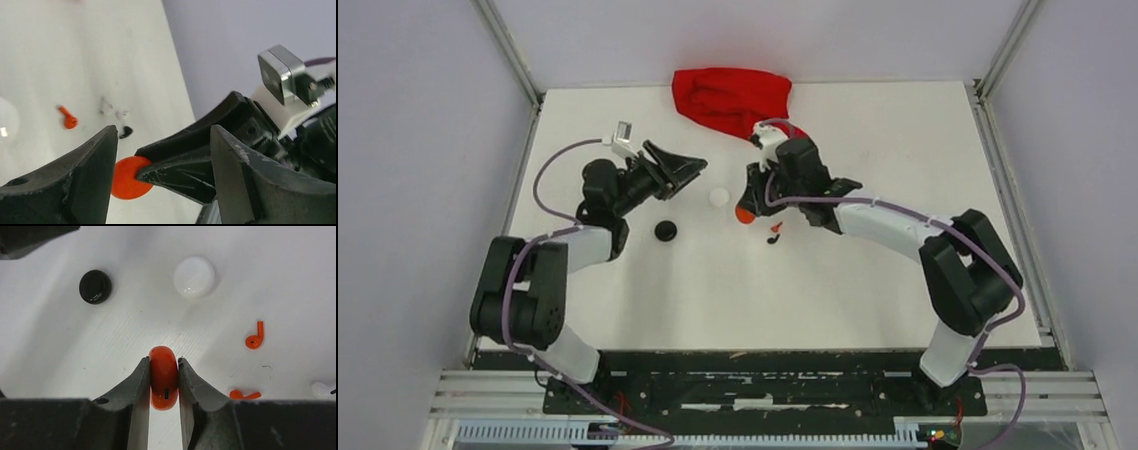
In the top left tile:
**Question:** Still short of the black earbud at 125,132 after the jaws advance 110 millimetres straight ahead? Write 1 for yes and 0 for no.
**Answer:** 1

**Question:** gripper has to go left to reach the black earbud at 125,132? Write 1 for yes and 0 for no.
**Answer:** 1

